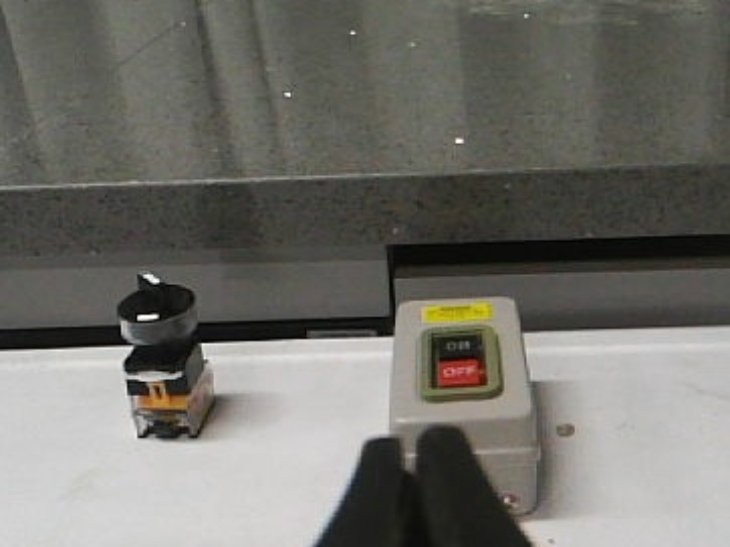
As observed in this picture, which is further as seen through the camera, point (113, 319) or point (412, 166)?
point (113, 319)

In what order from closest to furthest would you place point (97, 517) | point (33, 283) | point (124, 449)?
point (97, 517) → point (124, 449) → point (33, 283)

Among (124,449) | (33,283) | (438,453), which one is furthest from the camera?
(33,283)

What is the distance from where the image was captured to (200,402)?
1.565 feet

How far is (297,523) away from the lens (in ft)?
1.355

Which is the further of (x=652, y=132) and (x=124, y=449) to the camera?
(x=652, y=132)

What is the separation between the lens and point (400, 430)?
0.386m

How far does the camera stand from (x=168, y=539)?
1.349ft

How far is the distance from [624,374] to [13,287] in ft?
1.082

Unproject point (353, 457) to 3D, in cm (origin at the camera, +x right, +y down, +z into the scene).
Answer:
(-0.5, 8.2, 45.1)

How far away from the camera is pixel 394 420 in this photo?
0.389 meters

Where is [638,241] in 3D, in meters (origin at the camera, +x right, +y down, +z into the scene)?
(0.145, -0.017, 0.521)

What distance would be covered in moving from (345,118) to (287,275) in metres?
0.117

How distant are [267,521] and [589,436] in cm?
14.8

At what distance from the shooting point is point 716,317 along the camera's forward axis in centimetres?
52.9

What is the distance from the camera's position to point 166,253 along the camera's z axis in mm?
535

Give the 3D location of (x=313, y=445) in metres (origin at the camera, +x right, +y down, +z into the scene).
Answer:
(-0.023, 0.079, 0.462)

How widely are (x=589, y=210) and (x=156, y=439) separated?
0.238 m

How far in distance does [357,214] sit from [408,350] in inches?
3.97

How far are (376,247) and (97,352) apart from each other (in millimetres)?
166

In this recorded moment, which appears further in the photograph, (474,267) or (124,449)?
(474,267)

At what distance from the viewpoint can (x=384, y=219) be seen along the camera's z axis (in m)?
0.509

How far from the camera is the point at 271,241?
52.0cm
